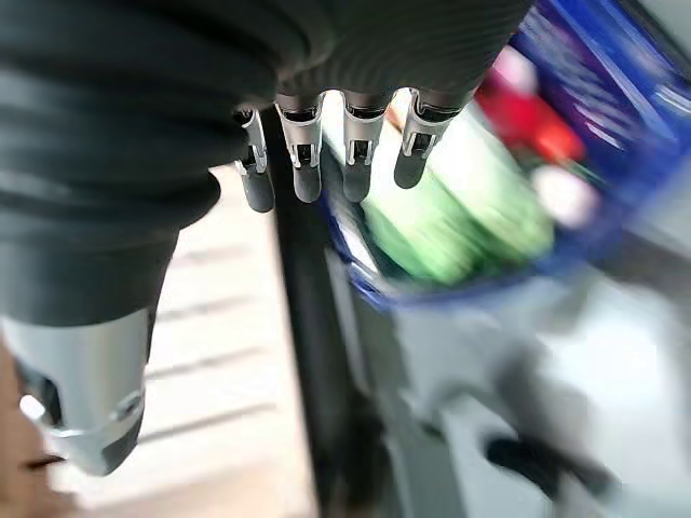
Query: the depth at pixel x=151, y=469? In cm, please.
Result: 48.1 cm
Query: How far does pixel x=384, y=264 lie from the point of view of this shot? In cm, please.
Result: 48.4 cm
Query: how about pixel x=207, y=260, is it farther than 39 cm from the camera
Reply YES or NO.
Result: YES
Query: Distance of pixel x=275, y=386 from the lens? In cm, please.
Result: 50.3 cm
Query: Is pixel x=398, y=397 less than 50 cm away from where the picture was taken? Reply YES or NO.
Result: NO
